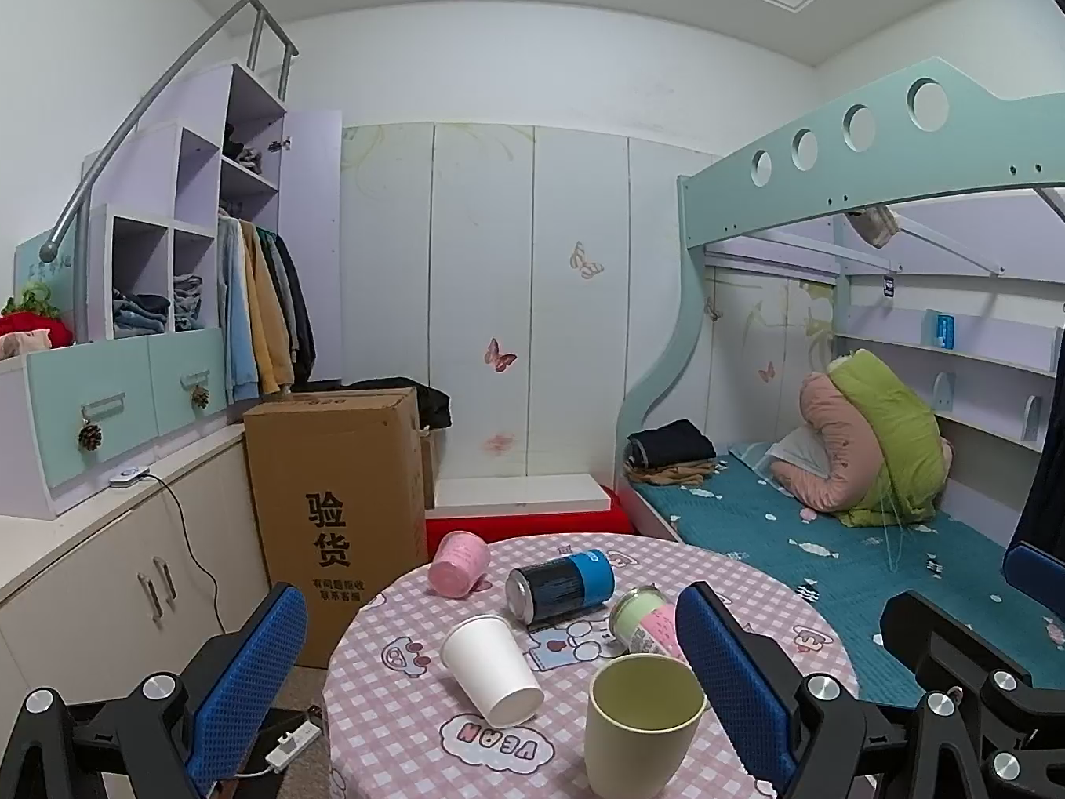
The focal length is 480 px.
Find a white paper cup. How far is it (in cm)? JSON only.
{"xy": [490, 666], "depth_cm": 37.7}
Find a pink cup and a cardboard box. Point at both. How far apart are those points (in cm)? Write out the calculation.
Pink cup: pixel (459, 564), depth ≈ 56.7 cm
Cardboard box: pixel (334, 510), depth ≈ 123.2 cm
Offset across the image ≈ 38.1 cm
Depth offset = 123.2 - 56.7 = 66.5 cm
Straight-line distance = √(offset across the image² + depth offset²) = √(38.1² + 66.5²) = 76.6 cm
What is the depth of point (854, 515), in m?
1.280
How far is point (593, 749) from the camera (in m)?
0.272
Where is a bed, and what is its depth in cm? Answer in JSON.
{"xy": [844, 565], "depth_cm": 105.4}
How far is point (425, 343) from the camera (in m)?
1.841
